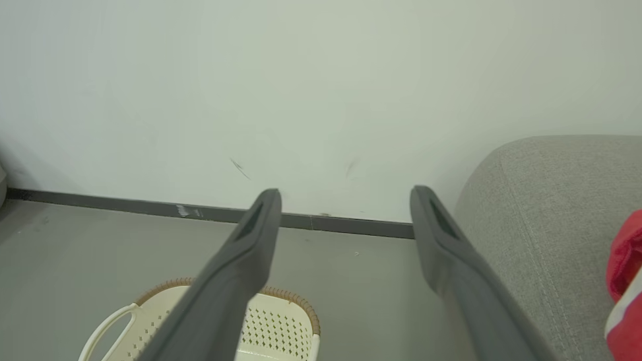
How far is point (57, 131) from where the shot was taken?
2.566 feet

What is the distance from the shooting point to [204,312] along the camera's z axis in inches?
2.59

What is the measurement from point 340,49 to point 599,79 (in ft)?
1.226

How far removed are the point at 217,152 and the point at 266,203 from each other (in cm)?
63.9

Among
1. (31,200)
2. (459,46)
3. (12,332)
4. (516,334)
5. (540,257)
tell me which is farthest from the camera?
(31,200)

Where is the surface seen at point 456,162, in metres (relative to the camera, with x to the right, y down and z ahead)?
(0.243, -0.031, 0.577)

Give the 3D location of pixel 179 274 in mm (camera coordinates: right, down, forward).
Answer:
(-303, 203, 698)

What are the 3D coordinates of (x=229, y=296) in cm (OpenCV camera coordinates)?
(-2.0, 2.5, 7.1)

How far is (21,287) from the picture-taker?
27.67 inches

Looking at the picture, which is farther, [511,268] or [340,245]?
[340,245]

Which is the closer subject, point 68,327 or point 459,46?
point 459,46

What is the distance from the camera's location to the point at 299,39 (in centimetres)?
51.8

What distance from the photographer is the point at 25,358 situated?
56.7 centimetres

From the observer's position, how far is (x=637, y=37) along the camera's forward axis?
1.310ft

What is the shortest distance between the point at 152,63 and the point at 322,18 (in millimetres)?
338

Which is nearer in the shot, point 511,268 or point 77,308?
point 511,268

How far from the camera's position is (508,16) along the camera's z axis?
0.427m

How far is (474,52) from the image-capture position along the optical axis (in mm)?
465

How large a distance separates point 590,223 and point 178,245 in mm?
767

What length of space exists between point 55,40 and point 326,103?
55.2 cm

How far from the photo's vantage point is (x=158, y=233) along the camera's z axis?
0.813 metres

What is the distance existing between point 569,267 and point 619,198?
9.3cm

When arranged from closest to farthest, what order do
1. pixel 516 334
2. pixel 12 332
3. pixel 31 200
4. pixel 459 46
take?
pixel 516 334, pixel 459 46, pixel 12 332, pixel 31 200
